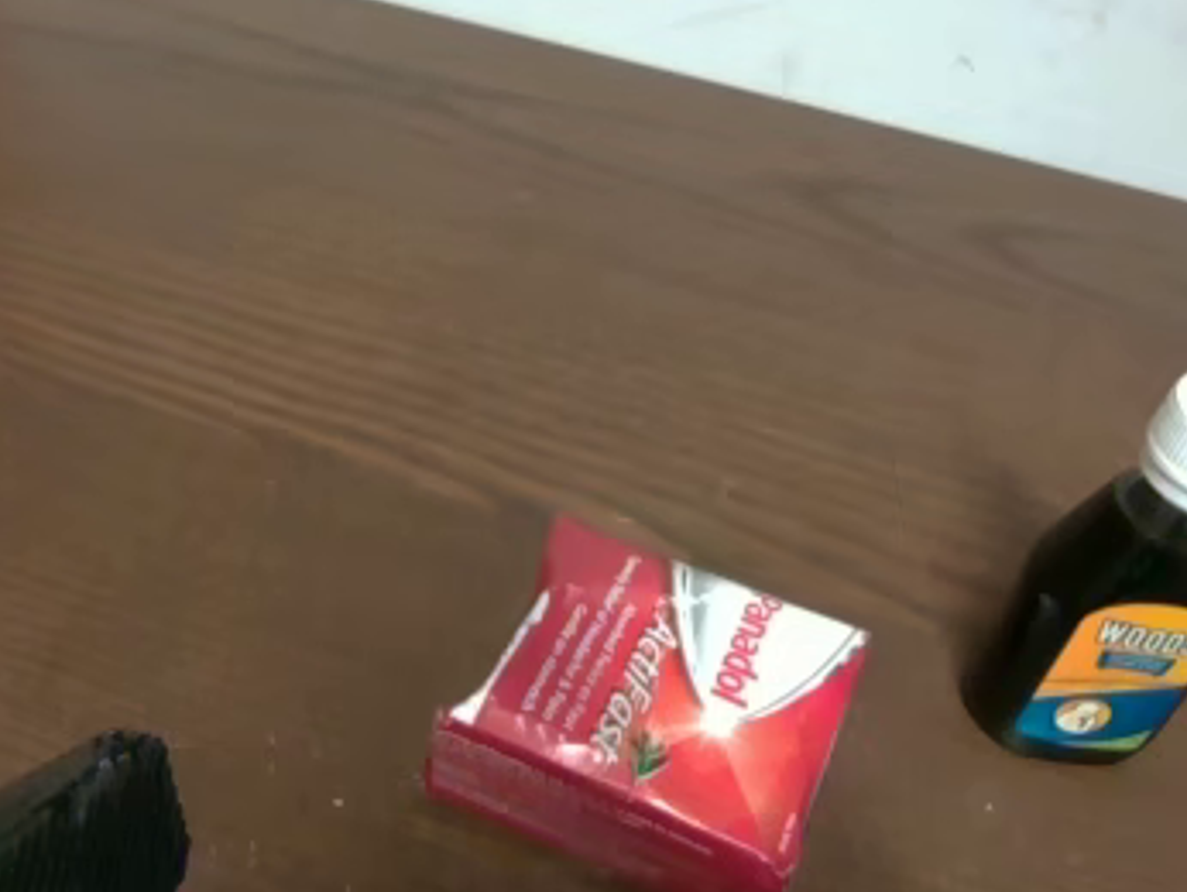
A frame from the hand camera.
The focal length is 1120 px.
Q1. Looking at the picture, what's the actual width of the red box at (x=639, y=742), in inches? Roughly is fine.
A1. 3 in.

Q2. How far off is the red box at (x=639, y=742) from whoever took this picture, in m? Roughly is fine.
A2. 0.24 m.

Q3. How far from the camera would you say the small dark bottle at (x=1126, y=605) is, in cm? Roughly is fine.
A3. 26 cm.

